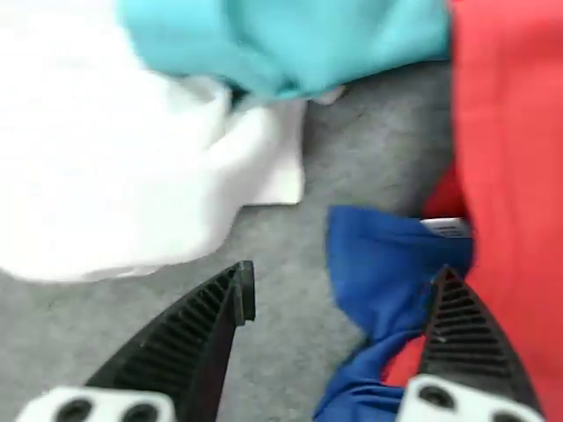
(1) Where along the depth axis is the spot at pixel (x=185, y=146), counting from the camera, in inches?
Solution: Estimated at 5.1 in.
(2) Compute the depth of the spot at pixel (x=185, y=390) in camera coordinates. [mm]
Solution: The spot at pixel (x=185, y=390) sits about 81 mm away.
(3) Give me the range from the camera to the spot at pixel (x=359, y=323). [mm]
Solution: Maybe 225 mm.
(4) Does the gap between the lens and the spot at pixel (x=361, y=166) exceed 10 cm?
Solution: yes
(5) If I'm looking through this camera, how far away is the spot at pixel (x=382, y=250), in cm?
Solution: Maybe 20.8 cm.
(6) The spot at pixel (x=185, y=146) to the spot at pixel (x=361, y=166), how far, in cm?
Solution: About 10.6 cm, straight-line.
